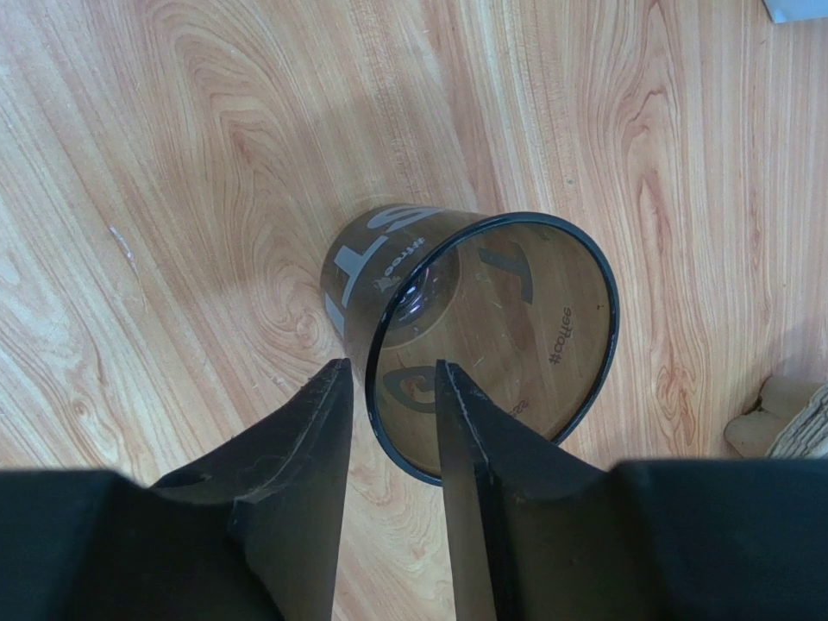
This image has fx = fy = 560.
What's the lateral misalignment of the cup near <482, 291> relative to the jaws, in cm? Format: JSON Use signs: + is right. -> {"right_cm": 3.6}
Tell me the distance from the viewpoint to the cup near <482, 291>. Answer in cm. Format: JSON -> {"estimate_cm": 23.4}
